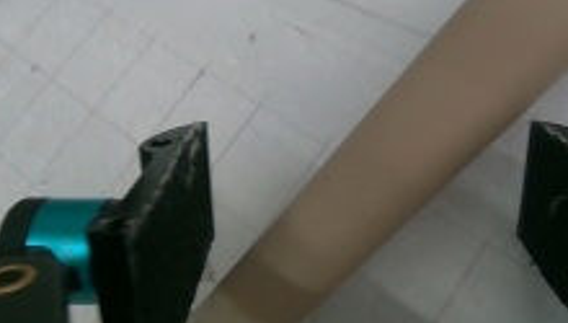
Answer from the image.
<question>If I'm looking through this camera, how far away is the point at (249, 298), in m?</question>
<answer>Depth: 0.085 m.</answer>
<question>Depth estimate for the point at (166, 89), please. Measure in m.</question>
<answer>I'd estimate 0.142 m.</answer>
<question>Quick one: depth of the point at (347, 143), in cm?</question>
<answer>9.7 cm, roughly.</answer>
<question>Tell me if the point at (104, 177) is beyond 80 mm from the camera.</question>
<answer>yep</answer>
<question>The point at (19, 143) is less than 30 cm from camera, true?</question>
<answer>yep</answer>
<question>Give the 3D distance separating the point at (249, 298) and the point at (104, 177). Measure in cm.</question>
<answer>The distance is about 6.7 cm.</answer>
